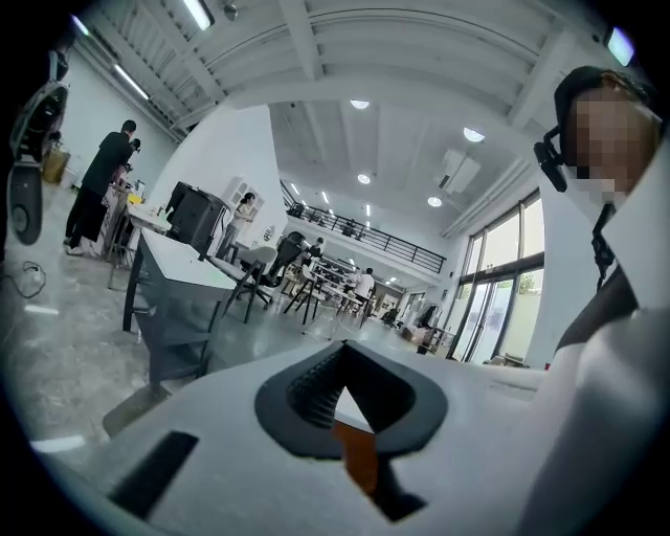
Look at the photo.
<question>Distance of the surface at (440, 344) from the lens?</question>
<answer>I'd say 386 cm.</answer>
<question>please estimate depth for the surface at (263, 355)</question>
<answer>Roughly 102 cm.</answer>
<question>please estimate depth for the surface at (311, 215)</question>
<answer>The camera is 737 cm from the surface at (311, 215).</answer>
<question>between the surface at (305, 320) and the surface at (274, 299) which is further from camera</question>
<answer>That would be the surface at (274, 299).</answer>
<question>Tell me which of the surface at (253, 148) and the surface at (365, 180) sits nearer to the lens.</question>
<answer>Looks like the surface at (253, 148).</answer>
